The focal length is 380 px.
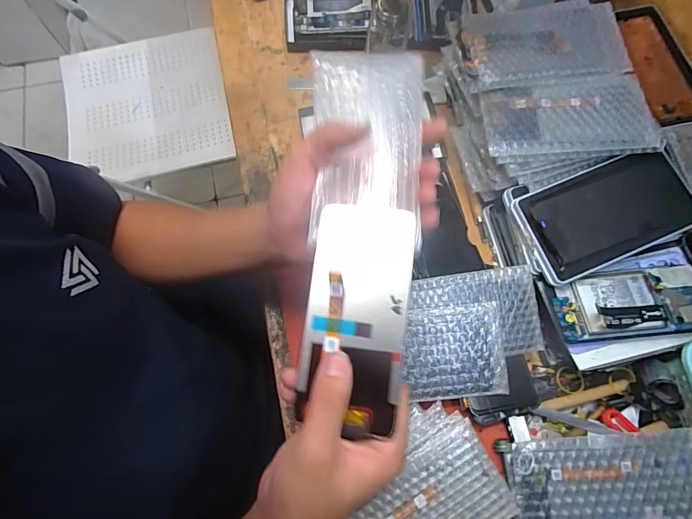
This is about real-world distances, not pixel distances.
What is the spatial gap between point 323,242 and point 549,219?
26.7cm

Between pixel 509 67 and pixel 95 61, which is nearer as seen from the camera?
pixel 509 67

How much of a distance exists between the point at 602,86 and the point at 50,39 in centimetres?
156.2

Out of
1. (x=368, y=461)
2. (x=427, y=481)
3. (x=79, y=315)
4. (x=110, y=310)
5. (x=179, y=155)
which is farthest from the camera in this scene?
(x=179, y=155)

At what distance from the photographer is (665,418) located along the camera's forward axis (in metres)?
0.396

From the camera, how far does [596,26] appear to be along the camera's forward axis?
42.8 cm

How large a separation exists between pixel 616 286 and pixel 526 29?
0.966 ft

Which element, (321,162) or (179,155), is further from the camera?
(179,155)

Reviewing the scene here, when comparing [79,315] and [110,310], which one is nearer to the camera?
[79,315]

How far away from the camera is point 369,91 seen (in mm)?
303

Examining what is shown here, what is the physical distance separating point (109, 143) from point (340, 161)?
2.381 feet

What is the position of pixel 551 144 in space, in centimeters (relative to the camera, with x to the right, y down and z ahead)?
(21.5, -12.1, 40.2)

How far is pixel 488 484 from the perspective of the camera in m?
0.341

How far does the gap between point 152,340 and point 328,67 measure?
0.915 ft

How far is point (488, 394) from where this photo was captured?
387mm

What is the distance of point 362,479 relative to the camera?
0.241m

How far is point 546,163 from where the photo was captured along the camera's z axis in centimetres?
41.0

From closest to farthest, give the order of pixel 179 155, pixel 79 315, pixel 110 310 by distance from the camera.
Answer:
pixel 79 315
pixel 110 310
pixel 179 155

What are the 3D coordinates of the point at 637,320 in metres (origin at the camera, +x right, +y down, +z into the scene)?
(0.291, 0.061, 0.384)

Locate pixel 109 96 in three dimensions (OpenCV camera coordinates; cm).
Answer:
(-51.7, -35.7, 84.1)

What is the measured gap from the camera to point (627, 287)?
39.9 centimetres

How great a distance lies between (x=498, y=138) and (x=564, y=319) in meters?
0.199

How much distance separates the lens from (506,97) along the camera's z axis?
1.372 feet
